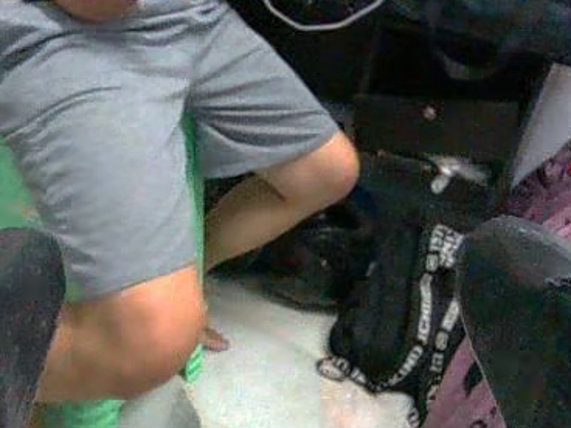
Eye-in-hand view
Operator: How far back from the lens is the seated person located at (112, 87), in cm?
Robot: Its depth is about 69.8 cm.
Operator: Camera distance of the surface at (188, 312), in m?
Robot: The surface at (188, 312) sits about 0.644 m away.
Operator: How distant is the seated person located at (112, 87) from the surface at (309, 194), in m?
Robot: Somewhere around 0.371 m.
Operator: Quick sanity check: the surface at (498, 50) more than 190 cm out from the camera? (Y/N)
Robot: N
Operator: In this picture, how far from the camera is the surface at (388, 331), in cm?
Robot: The depth is 120.0 cm.
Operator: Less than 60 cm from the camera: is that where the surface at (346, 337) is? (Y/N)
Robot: N
